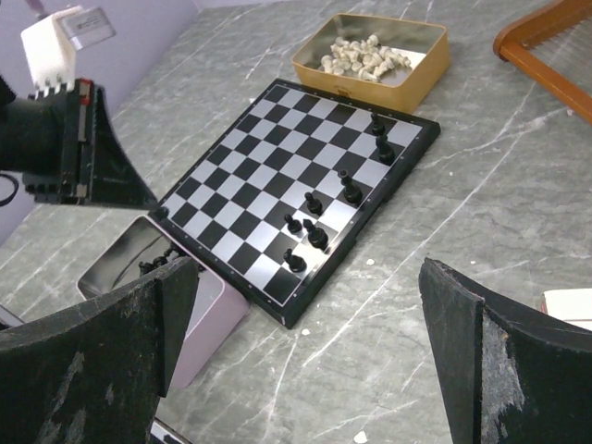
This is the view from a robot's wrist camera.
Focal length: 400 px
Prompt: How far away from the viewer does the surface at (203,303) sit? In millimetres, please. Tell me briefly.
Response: The surface at (203,303) sits 459 mm from the camera.

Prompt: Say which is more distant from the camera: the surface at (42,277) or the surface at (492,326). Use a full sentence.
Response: Measured from the camera, the farther of the surface at (42,277) and the surface at (492,326) is the surface at (42,277).

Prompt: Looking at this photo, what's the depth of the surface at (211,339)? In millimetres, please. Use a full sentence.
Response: The distance between the lens and the surface at (211,339) is 405 mm.

